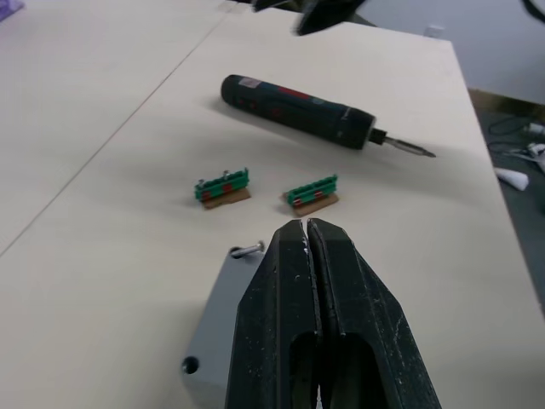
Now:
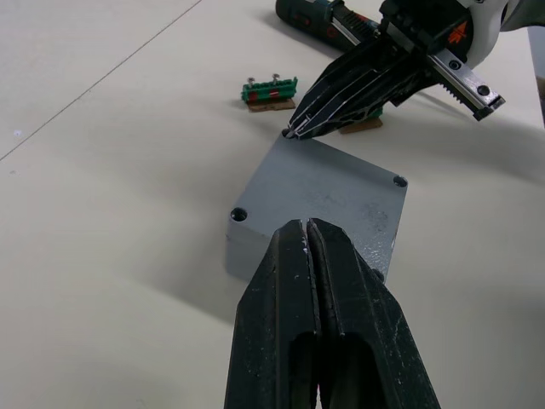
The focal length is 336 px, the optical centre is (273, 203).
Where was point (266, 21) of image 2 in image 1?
[214, 108]
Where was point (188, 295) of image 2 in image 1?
out of view
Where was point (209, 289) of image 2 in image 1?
out of view
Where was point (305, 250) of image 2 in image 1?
on the gripper
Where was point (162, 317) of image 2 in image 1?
out of view
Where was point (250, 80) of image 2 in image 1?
[201, 181]
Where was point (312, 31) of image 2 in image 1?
[259, 113]
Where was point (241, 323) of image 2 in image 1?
on the gripper
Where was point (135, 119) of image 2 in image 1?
[88, 240]
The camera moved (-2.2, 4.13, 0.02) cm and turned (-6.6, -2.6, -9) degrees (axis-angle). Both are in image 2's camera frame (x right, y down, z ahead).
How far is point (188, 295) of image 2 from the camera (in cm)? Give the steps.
Match in image 1: out of view, so can't triangulate
Estimated depth ≈ 17.8 cm
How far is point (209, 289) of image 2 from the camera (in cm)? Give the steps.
Match in image 1: out of view, so can't triangulate
Estimated depth ≈ 18.2 cm
